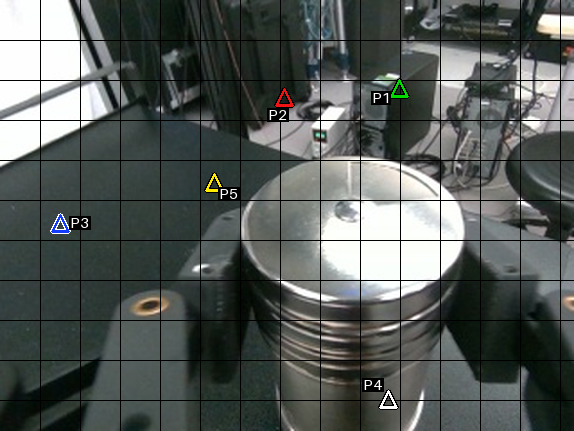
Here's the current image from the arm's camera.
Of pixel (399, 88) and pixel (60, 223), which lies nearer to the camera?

Pixel (60, 223), by the look of it.

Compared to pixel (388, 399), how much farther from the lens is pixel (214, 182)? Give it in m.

That's about 0.15 metres.

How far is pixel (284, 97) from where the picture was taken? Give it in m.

Estimated at 2.03 metres.

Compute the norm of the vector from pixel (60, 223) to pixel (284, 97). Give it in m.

That's roughly 1.93 metres.

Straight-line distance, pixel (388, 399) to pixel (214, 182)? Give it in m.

Around 0.17 metres, point to point.

